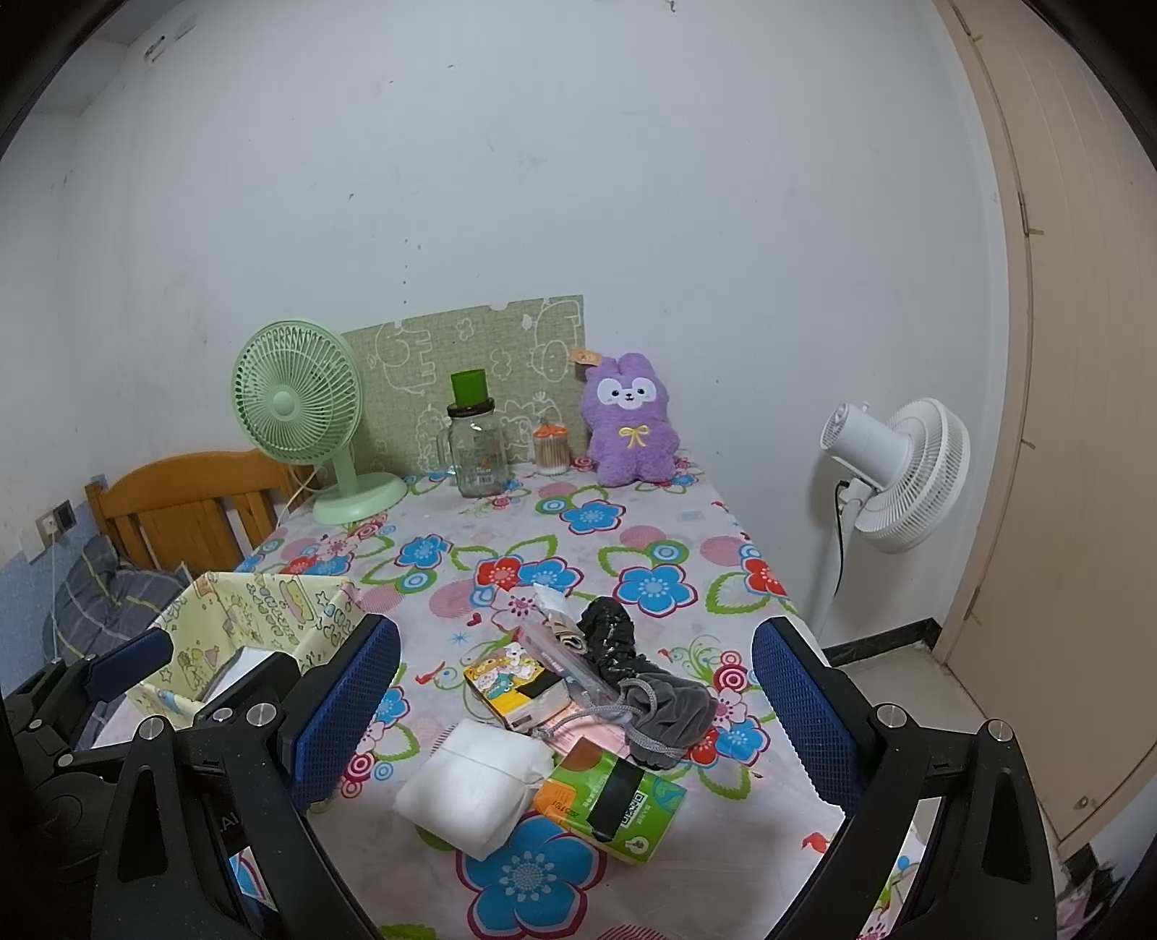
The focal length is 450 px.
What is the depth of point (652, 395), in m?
0.668
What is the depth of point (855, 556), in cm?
92.8
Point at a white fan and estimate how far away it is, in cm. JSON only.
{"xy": [910, 465], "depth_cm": 59.0}
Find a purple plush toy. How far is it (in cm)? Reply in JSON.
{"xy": [624, 399], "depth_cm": 66.2}
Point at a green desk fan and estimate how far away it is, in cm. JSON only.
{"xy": [295, 377], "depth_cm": 49.9}
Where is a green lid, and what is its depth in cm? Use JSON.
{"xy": [471, 392], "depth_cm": 62.5}
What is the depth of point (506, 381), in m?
0.749
